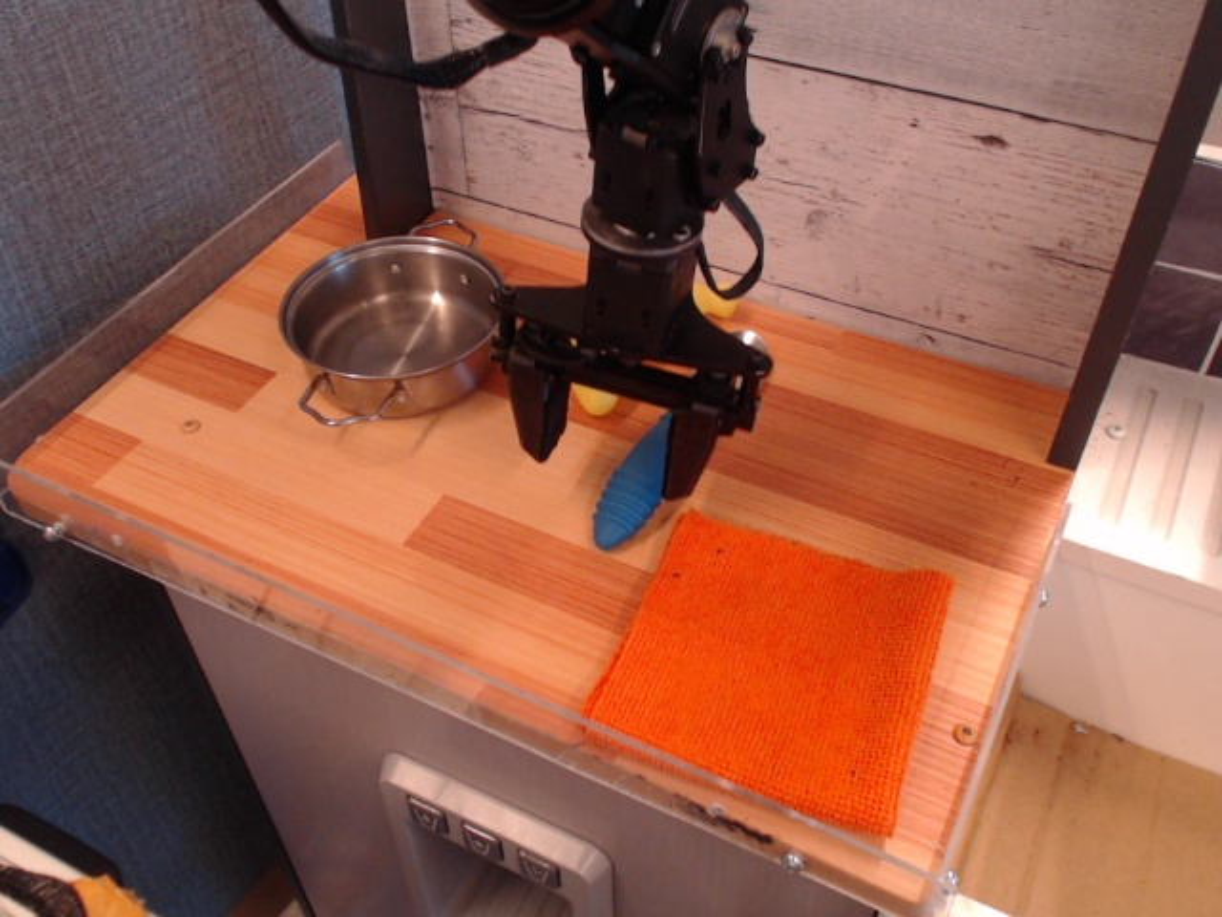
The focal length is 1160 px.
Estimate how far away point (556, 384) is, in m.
0.443
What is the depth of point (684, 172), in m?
0.356
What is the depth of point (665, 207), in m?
0.358
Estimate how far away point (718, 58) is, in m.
0.323
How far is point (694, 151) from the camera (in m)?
0.343
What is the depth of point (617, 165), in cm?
35.8
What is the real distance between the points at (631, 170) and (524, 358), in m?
0.087
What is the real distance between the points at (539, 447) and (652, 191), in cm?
12.3
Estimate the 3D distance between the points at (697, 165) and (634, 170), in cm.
2.1
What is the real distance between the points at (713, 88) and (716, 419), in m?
0.118
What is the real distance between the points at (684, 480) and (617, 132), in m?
0.134
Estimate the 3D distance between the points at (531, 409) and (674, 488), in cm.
6.1
